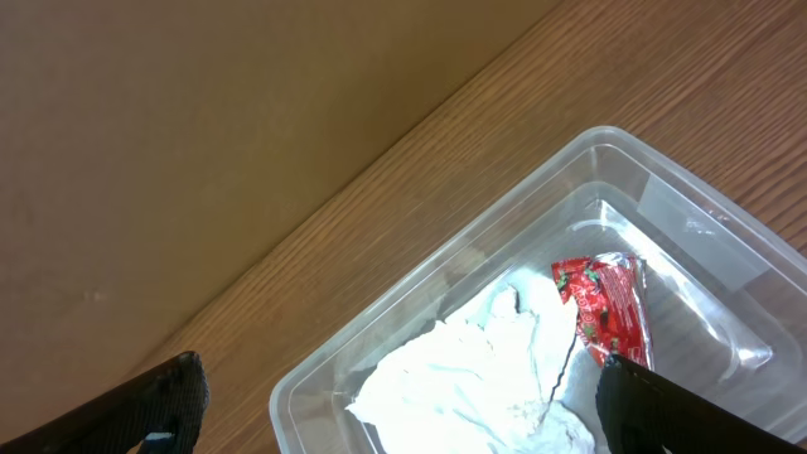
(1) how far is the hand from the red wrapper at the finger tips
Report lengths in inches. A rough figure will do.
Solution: 10 inches
